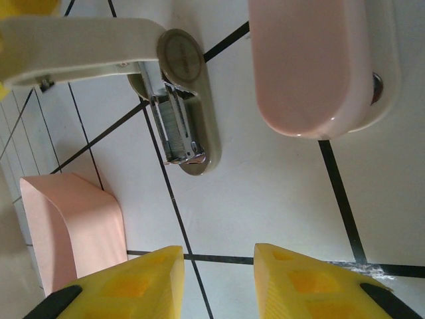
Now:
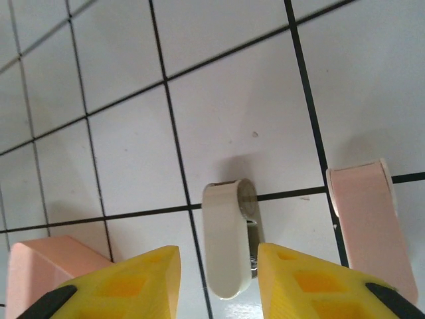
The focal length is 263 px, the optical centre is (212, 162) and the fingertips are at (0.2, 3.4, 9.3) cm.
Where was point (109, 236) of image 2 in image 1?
[95, 163]
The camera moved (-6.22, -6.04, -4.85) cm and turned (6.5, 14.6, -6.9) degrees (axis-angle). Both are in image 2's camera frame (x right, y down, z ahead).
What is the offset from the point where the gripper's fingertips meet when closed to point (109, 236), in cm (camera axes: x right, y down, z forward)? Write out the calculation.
Match in image 1: (95, 163)
Lens distortion: small
Without the rotation = (95, 163) rotated by (-6.5, -14.6, 6.9) degrees = (0, 175)
Disparity in x = 0 - 109 = -109 px
Pixels from centre = 0 - 212 = -212 px
Depth = (focal length * move right - pixels from centre * move ahead) / disparity = (263 * (-6.22) - (-212) * (-4.85)) / (-109) = (-1635.86 - 1028.2) / (-109) = -2664.06 / (-109) = 24.4 cm
Right of the camera = (x - centre x) * depth / focal length = (109 - 212) * 24.4 / 263 = -9.6 cm
Down from the camera = (y - centre y) * depth / focal length = (236 - 162) * 24.4 / 263 = 6.9 cm
Offset = (right, down, depth) - fingertips = (-9.6, 6.9, 24.4) - (0.2, 3.4, 9.3) = (-9.8, 3.5, 15.1) cm
Would closing now pinch that exact spot? no
